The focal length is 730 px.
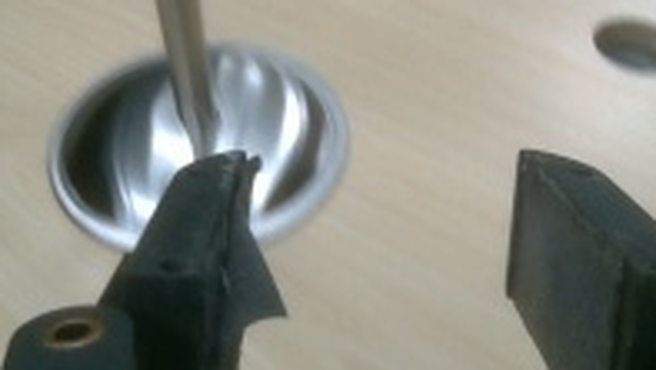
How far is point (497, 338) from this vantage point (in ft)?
0.976

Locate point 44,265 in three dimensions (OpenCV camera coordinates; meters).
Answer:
(-0.124, 0.035, 0.317)

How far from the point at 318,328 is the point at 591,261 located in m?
0.229

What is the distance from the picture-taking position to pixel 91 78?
393 millimetres

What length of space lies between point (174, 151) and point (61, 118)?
2.76 inches

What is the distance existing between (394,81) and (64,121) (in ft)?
0.572

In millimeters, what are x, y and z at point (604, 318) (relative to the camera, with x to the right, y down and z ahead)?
(28, 14, 75)

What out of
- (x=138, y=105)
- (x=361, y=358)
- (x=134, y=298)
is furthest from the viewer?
(x=138, y=105)

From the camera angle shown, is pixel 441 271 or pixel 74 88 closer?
pixel 441 271

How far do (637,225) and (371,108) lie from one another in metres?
0.305

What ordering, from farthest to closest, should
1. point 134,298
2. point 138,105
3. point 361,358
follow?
point 138,105 > point 361,358 > point 134,298

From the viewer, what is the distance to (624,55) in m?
0.424

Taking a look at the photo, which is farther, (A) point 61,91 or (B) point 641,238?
(A) point 61,91

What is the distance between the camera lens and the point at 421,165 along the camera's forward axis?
356mm

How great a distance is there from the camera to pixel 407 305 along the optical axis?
0.306 m

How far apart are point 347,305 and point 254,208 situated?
60mm

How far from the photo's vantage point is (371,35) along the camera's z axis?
1.370ft

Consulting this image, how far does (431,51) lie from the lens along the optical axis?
0.410 metres

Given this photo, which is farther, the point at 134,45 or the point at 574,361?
the point at 134,45

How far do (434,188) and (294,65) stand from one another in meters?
0.107

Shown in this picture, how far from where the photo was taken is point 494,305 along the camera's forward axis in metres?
0.307

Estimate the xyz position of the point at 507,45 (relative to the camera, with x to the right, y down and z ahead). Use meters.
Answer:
(0.103, -0.080, 0.415)

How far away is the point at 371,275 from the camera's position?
316 millimetres
